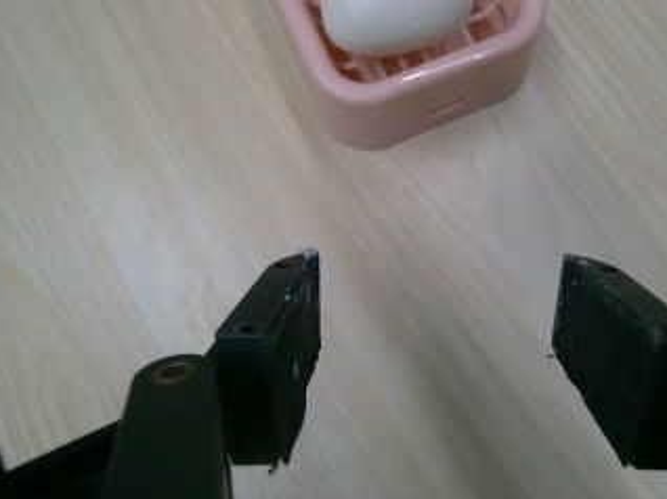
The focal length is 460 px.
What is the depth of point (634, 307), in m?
0.075
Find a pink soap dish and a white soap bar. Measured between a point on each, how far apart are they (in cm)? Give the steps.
Pink soap dish: pixel (389, 97), depth ~ 14.9 cm
White soap bar: pixel (374, 26), depth ~ 14.3 cm
Difference across the image ~ 2.1 cm
Depth difference = 14.9 - 14.3 = 0.6 cm
Distance = sqrt(difference across the image**2 + depth difference**2) = sqrt(2.1**2 + 0.6**2) = 2.2 cm
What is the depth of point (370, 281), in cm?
16.9
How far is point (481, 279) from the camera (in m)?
0.169
